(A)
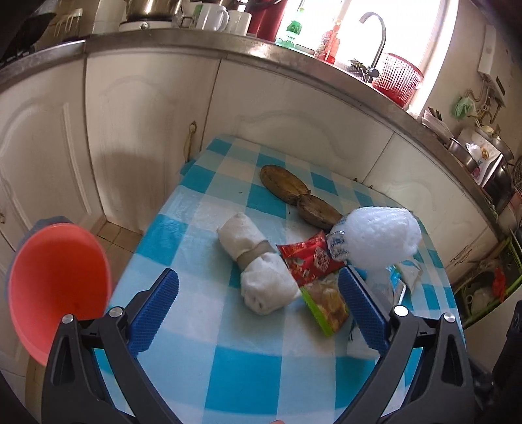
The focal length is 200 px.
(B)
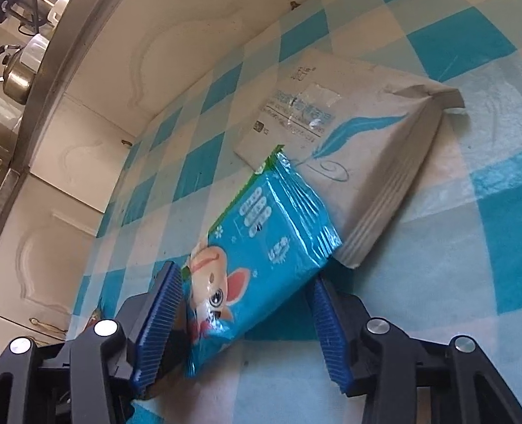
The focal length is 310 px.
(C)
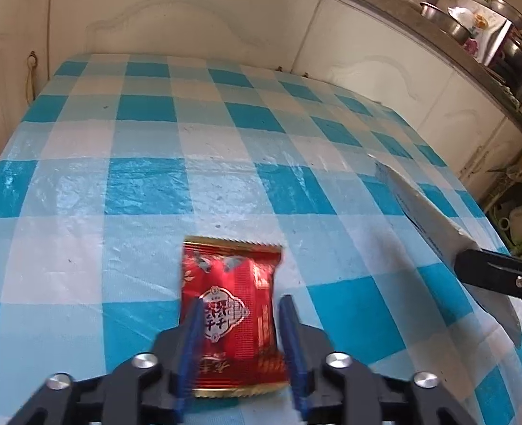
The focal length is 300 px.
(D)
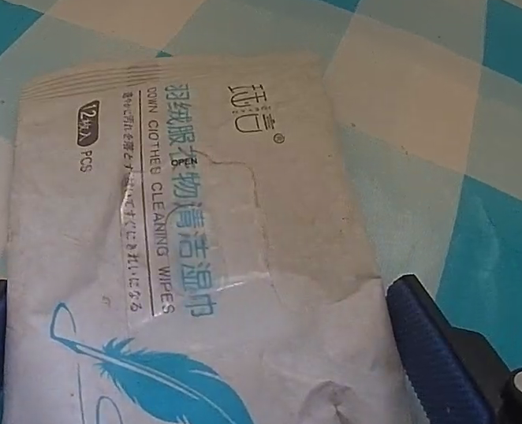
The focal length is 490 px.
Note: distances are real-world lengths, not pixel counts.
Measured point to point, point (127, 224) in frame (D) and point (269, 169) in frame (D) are 3.9 centimetres apart.
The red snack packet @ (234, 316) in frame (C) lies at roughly 12.6 centimetres from the camera.
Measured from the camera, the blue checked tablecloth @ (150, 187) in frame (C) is 18.4 centimetres away.
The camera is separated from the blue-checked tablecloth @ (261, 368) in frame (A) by 12.5 centimetres.
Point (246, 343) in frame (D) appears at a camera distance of 10.0 centimetres.
